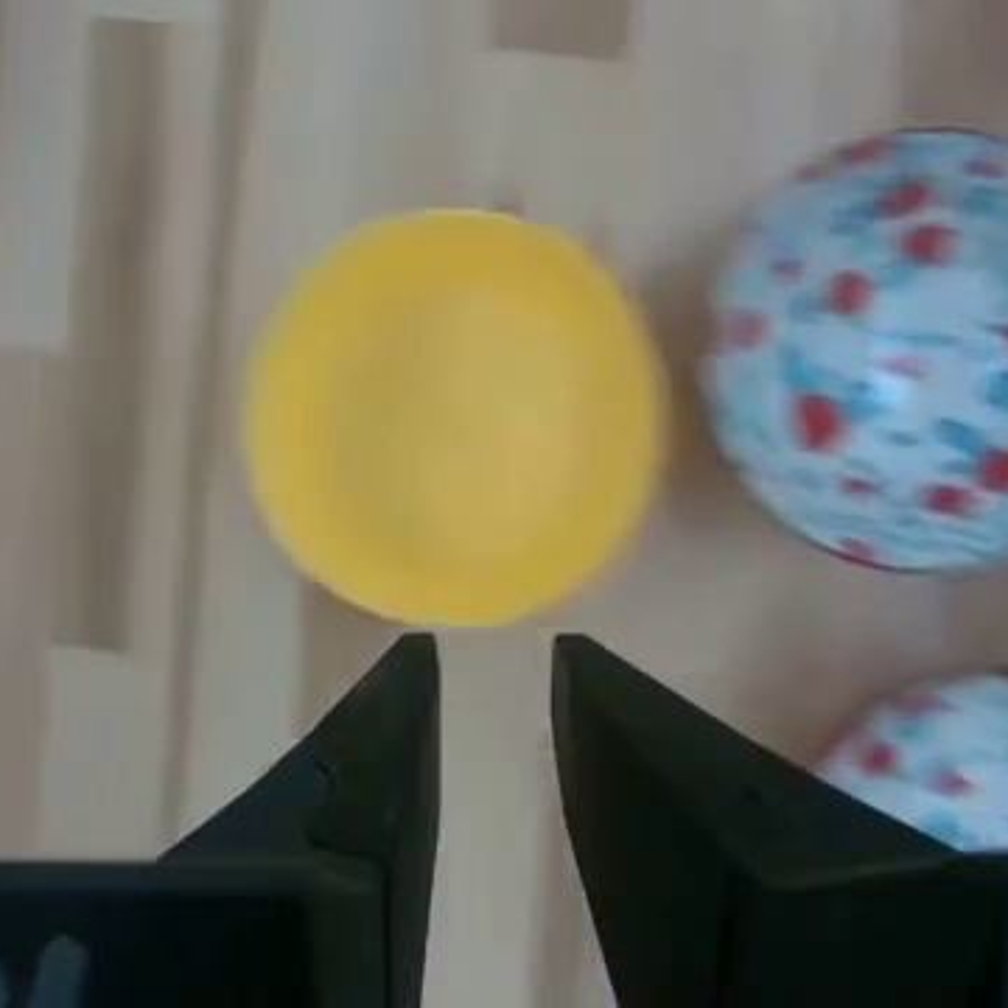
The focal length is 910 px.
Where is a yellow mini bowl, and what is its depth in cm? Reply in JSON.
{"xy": [455, 379], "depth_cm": 30.2}
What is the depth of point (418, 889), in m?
0.08
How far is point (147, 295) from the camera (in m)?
0.30
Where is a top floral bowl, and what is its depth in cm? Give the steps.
Pixel: (928, 373)
Edge pixels: (928, 133), (928, 569)
Apparent span = 569 - 133 = 436 px
True span: about 11.8 cm
Distance = focal length * true span / apparent span = 910 * 11.8 / 436 = 24.6 cm
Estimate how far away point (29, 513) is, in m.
0.31
